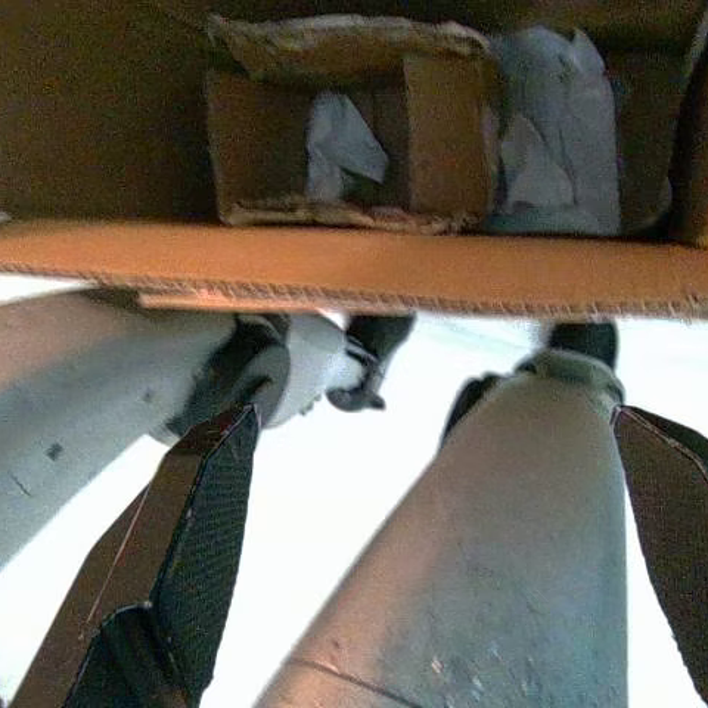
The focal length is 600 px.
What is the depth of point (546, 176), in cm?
41.1
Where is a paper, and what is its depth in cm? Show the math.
Location: (344, 151)
Edges: (347, 98), (347, 193)
Size in the image = 193 - 98 = 95 px
Real size ≈ 7.1 cm
Depth = focal length * real size / size in the image = 600 * 7.1 / 95 = 44.8 cm
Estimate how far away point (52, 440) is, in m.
0.20
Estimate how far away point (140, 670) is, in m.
0.07
